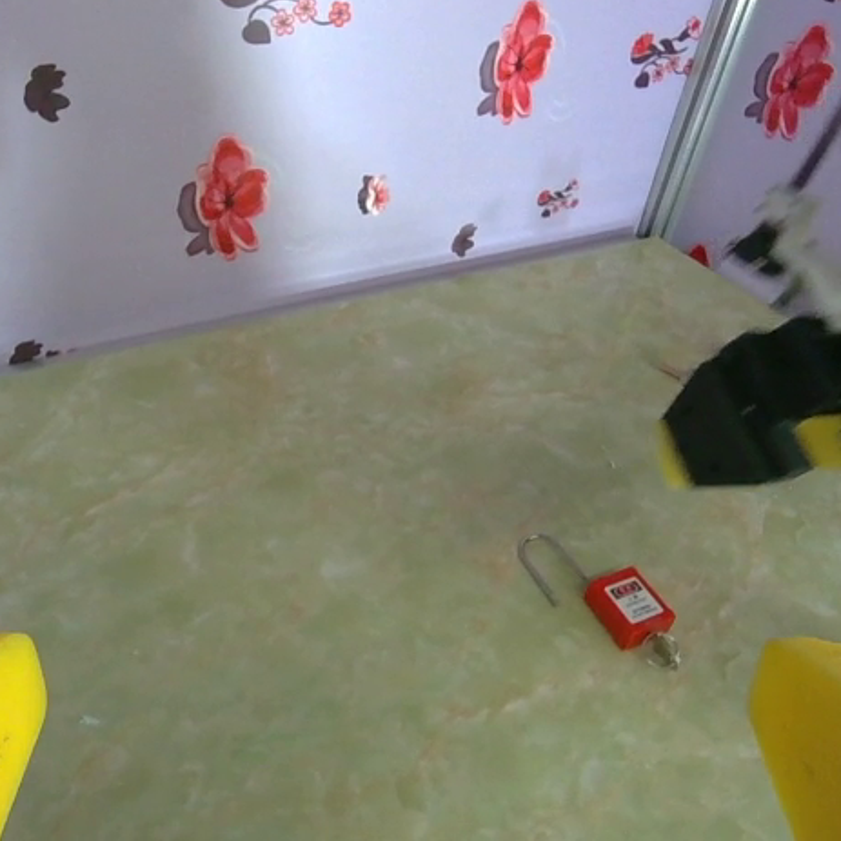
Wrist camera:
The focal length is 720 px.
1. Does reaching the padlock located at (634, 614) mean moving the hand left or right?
Right, no doubt.
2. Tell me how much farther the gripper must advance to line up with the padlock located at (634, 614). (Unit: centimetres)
Close to 27 cm.
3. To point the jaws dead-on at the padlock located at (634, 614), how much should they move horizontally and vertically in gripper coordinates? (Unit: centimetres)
Move the gripper 15 cm to the right and 27 cm down.
